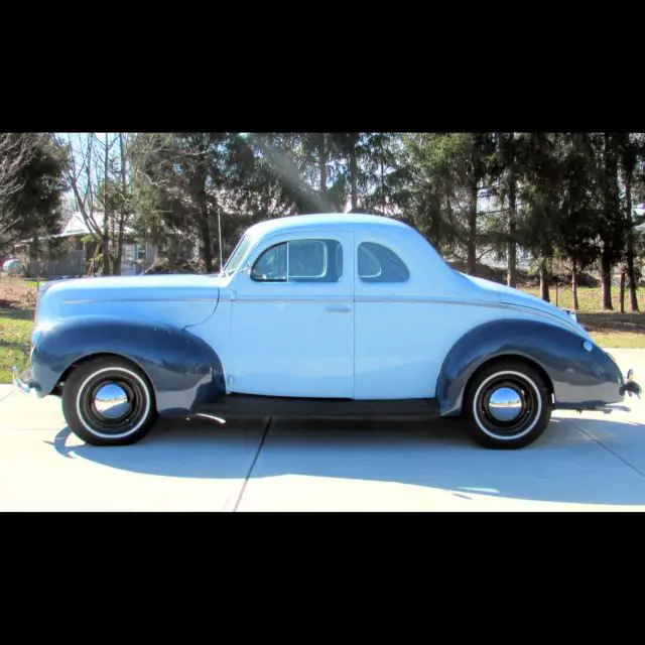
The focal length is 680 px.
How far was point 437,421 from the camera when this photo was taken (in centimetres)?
668

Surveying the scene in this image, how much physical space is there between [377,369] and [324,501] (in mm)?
1518

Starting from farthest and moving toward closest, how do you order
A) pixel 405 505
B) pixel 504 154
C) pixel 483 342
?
pixel 504 154 > pixel 483 342 > pixel 405 505

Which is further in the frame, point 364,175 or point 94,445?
point 364,175

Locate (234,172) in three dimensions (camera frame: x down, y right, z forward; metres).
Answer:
(-3.55, -2.09, 16.25)

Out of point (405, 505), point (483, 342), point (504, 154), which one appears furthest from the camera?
point (504, 154)

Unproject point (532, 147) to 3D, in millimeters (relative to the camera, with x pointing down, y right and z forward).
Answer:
(-3835, 4609, 15016)

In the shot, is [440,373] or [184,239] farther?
[184,239]

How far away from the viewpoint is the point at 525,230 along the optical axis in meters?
15.3

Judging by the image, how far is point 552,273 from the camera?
54.5 feet

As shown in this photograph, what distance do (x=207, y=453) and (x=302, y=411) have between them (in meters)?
0.85

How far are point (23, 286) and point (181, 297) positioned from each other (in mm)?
16550

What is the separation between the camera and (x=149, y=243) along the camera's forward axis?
16.8 metres

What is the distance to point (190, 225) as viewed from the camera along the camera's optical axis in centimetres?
1675

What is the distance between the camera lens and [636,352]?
35.1ft

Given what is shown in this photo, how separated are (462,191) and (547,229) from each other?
6.78ft

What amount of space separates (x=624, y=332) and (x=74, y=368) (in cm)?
1159

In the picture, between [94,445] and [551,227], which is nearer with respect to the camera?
[94,445]

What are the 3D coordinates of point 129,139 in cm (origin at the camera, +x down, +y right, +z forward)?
(-392, -414, 1468)

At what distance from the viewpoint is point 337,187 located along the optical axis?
612 inches

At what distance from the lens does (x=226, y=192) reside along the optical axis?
1650 cm

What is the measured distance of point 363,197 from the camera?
15.7 metres

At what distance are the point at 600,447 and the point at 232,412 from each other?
3.18 meters
